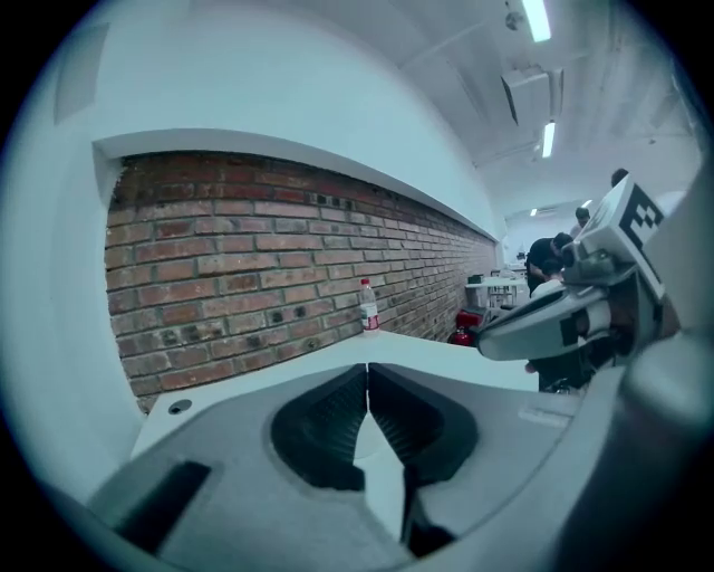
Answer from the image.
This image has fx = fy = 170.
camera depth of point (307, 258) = 580 millimeters.
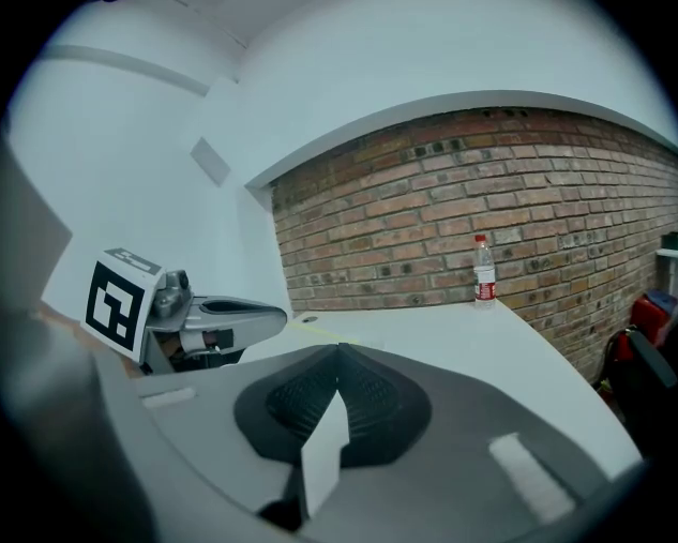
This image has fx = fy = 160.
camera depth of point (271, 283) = 763 millimeters.
